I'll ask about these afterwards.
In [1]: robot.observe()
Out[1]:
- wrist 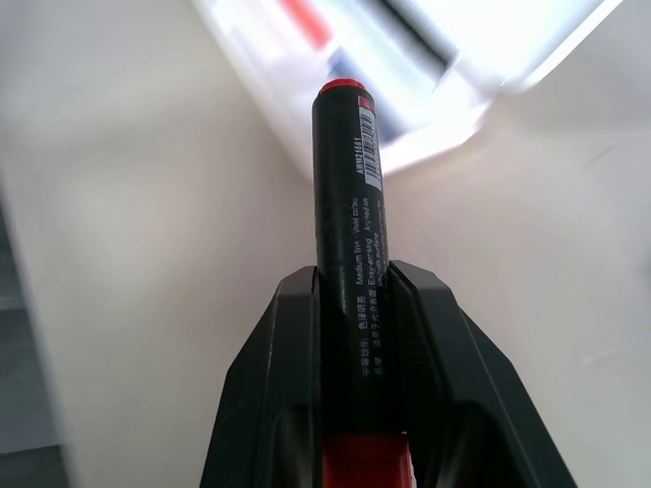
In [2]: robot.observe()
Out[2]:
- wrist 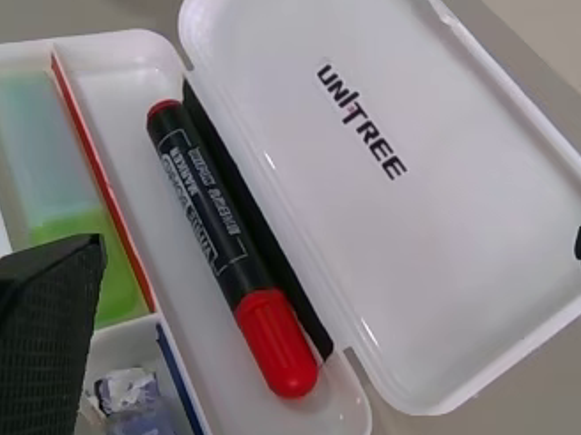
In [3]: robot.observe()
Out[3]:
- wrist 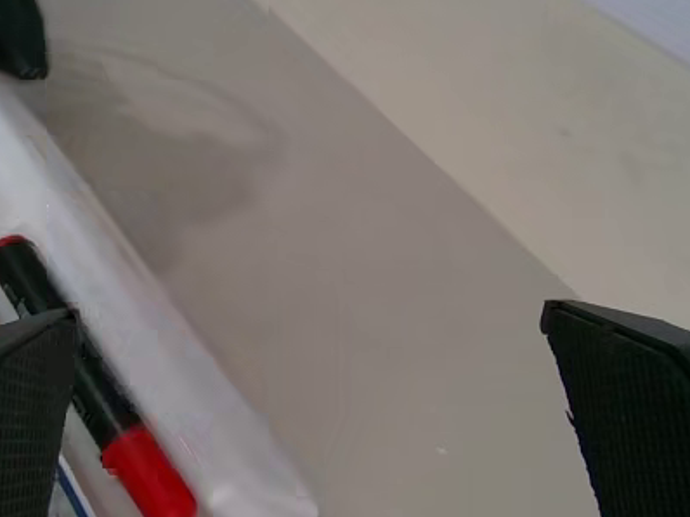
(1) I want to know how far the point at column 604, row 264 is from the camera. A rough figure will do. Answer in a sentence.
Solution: The point at column 604, row 264 is at a depth of 16 inches.
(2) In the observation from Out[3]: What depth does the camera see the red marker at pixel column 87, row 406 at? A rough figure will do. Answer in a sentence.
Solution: The red marker at pixel column 87, row 406 lies at roughly 9 inches from the camera.
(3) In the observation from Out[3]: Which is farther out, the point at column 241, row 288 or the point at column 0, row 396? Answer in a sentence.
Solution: Comparing the point at column 0, row 396 and the point at column 241, row 288, the more distant object is the point at column 241, row 288.
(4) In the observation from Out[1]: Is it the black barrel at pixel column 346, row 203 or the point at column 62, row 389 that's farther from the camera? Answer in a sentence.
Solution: Of the black barrel at pixel column 346, row 203 and the point at column 62, row 389, the one with the larger depth is the point at column 62, row 389.
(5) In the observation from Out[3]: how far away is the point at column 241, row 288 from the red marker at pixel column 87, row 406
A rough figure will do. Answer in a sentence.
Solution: As the crow flies, the red marker at pixel column 87, row 406 to the point at column 241, row 288 is 3 inches.
